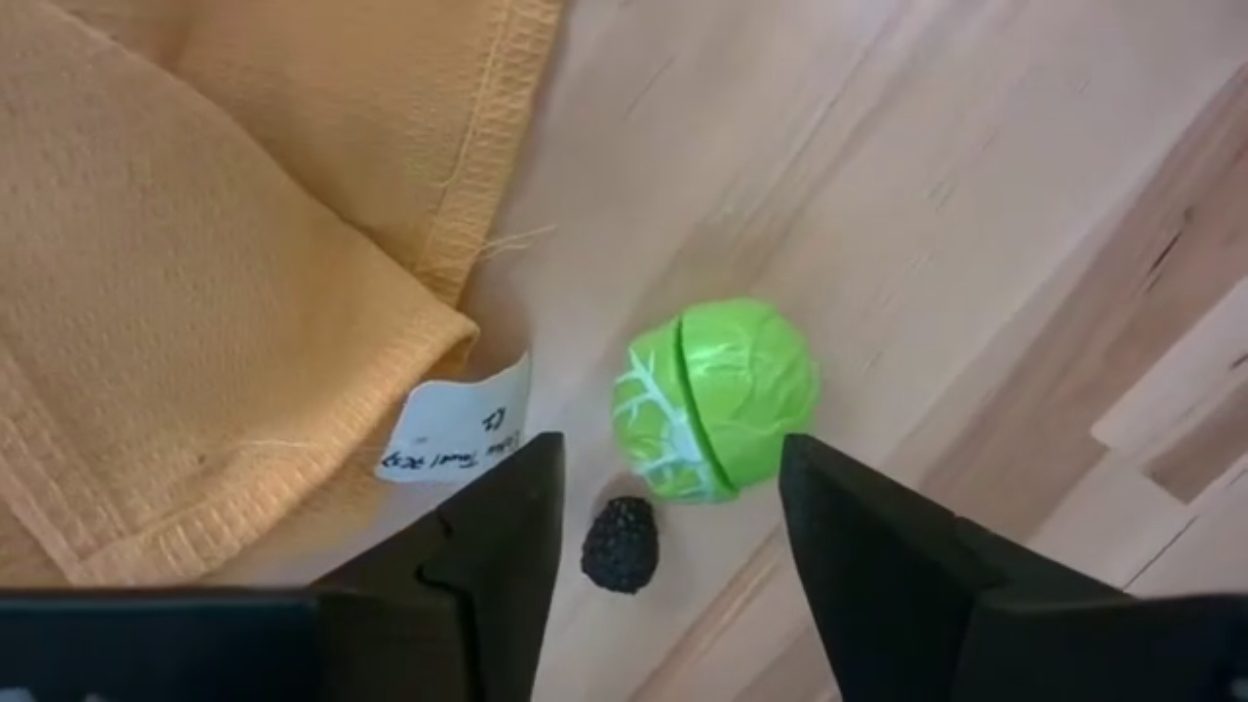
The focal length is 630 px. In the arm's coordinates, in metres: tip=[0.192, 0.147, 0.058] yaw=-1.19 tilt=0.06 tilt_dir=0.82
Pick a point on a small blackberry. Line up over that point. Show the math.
Small blackberry: at (623, 543)
Spot straight below the gripper: (678, 396)
Gap right in the image ≈ -0.014 m
Gap up in the image ≈ -0.054 m
Image right, in the arm's axes = (cos(yaw), sin(yaw)) = (cos(-1.19), sin(-1.19)) = (0.372, -0.928)
Image up, in the arm's axes = (-sin(yaw), cos(yaw)) = (0.928, 0.372)
Move = gap right · image right + gap up · image up = -0.014 · (0.372, -0.928) + (-0.054) · (0.928, 0.372) = (-0.055, -0.007) m
New position = tip + move = (0.192, 0.147) + (-0.055, -0.007) = (0.137, 0.140) m
Distance to move = √((-0.055)² + (-0.007)²) = 0.055 m
Lined up before the move (within 0.02 m)? 0.055 ≥ 0.02, so no
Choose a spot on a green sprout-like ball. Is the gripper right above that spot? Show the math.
Green sprout-like ball: at (716, 398)
Spot straight below the gripper: (678, 396)
Gap right in the image ≈ 0.008 m
Gap up in the image ≈ 0.001 m
Image right, in the arm's axes = (cos(yaw), sin(yaw)) = (cos(-1.19), sin(-1.19)) = (0.372, -0.928)
Image up, in the arm's axes = (-sin(yaw), cos(yaw)) = (0.928, 0.372)
Move = gap right · image right + gap up · image up = 0.008 · (0.372, -0.928) + 0.001 · (0.928, 0.372) = (0.004, -0.007) m
New position = tip + move = (0.192, 0.147) + (0.004, -0.007) = (0.196, 0.140) m
Distance to move = √(0.004² + (-0.007)²) = 0.008 m
Lined up (within 0.02 m)? 0.008 < 0.02, so yes
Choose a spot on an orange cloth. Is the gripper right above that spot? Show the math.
Orange cloth: at (215, 254)
Spot straight below the gripper: (678, 396)
Gap right in the image ≈ -0.095 m
Gap up in the image ≈ 0.035 m
Image right, in the arm's axes = (cos(yaw), sin(yaw)) = (cos(-1.19), sin(-1.19)) = (0.372, -0.928)
Image up, in the arm's axes = (-sin(yaw), cos(yaw)) = (0.928, 0.372)
Move = gap right · image right + gap up · image up = -0.095 · (0.372, -0.928) + 0.035 · (0.928, 0.372) = (-0.003, 0.101) m
New position = tip + move = (0.192, 0.147) + (-0.003, 0.101) = (0.189, 0.248) m
Distance to move = √((-0.003)² + 0.101²) = 0.101 m
Lined up (within 0.02 m)? 0.101 ≥ 0.02, so no
